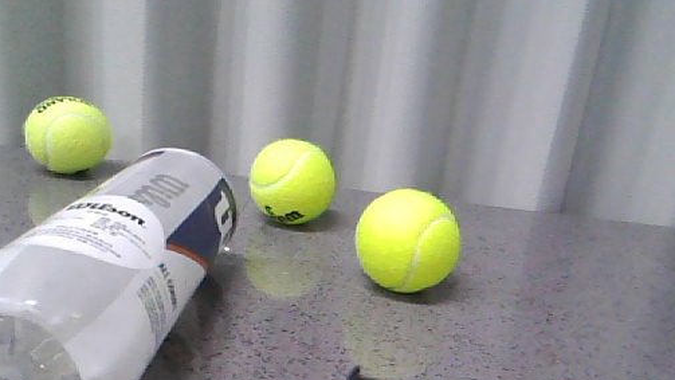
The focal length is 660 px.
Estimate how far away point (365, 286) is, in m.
0.427
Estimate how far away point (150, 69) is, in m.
0.622
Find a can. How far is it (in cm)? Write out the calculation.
Location: (114, 261)
Edge pixels: (22, 236), (148, 363)
Apparent size = √((148 - 22)² + (363 - 236)²) = 179 px
True size ≈ 6.9 cm
Distance from the camera = focal length × true size / apparent size = 660 × 6.9 / 179 = 25.4 cm
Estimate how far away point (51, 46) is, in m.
0.647
